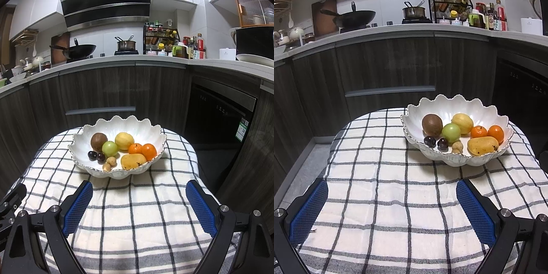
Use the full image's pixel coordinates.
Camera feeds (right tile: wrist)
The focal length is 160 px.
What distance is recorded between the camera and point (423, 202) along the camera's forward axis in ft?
0.867

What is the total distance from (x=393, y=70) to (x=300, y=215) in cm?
92.6

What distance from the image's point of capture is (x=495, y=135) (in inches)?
13.17

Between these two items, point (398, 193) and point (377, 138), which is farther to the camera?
point (377, 138)

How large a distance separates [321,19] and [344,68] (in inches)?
32.01

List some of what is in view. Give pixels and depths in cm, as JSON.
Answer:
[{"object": "wok", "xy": [353, 16], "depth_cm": 77.2}, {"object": "white counter", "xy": [368, 32], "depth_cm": 70.4}, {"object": "green round fruit", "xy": [451, 133], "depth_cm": 36.4}, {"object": "white scalloped bowl", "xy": [483, 111], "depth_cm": 43.8}, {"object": "pot", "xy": [413, 11], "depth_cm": 83.4}, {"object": "brown kiwi", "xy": [431, 124], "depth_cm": 38.7}]

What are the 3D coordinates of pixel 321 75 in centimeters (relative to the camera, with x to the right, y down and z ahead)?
(-56.7, -40.3, 84.4)

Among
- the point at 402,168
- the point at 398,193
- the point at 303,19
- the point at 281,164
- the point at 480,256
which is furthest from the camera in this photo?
the point at 303,19

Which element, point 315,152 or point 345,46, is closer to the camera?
point 345,46

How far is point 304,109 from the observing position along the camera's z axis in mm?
974

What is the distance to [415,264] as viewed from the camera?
170 mm

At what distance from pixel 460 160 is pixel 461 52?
2.592ft

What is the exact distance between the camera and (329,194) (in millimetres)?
270

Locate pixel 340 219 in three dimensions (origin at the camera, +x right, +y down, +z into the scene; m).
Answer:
(-0.119, 0.146, 0.226)

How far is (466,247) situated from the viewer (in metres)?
0.186

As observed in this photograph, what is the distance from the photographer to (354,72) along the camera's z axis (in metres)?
0.861

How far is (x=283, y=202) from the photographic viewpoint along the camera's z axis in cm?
68.2

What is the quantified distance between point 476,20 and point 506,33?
1.249 ft
